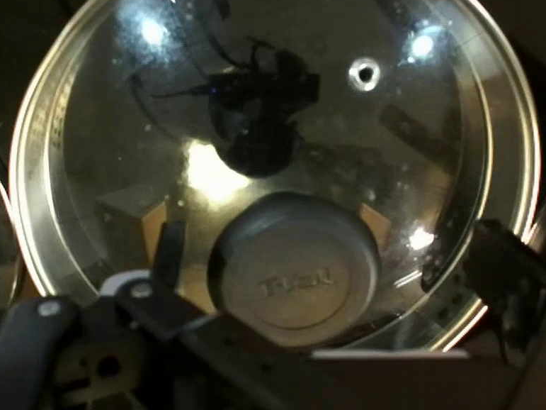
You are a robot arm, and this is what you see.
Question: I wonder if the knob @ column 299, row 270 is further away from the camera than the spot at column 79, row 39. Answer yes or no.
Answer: no

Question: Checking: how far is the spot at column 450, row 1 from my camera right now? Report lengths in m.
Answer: 0.19 metres

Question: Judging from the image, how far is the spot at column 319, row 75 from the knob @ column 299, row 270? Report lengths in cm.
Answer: 9 centimetres

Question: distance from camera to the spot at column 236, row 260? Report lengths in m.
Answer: 0.16 metres

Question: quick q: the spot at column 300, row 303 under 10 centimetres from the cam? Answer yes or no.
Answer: no

